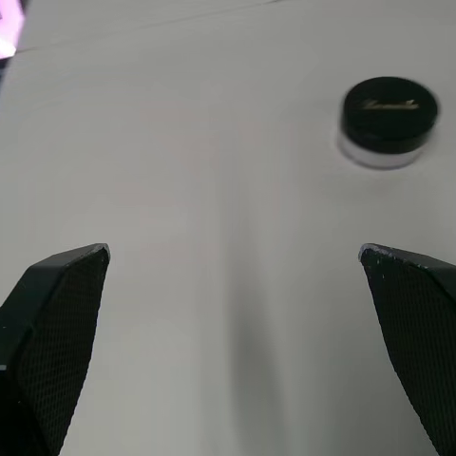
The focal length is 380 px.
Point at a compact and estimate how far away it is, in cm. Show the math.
Location: (389, 113)
Edge pixels: (378, 169), (397, 77)
Size in pixels = √((397 - 378)² + (169 - 77)²) = 94 px
Real size ≈ 5.5 cm
Distance from the camera = focal length × real size / size in pixels = 380 × 5.5 / 94 = 22.2 cm
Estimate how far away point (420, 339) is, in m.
0.07
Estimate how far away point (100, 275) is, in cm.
9.4
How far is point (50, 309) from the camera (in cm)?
6.5
